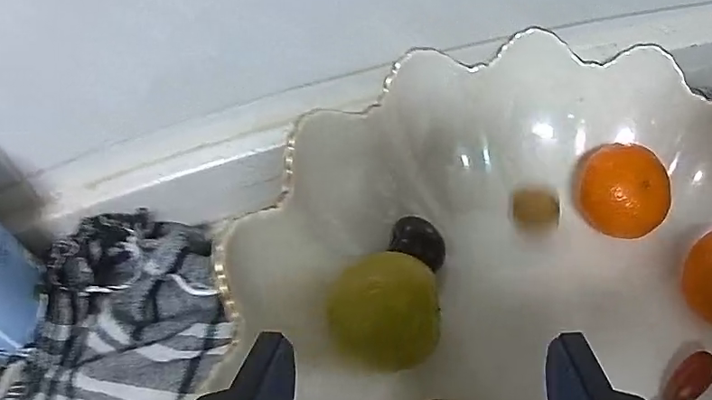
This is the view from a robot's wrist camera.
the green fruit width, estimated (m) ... 0.044
